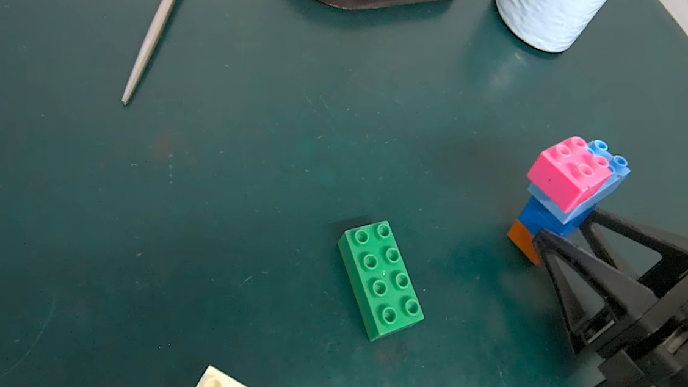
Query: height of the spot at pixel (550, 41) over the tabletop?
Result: 2.0 centimeters
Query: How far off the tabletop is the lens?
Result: 24.4 centimeters
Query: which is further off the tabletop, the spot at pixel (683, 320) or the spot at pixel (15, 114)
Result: The spot at pixel (683, 320)
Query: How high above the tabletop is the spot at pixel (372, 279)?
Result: 1.8 centimeters
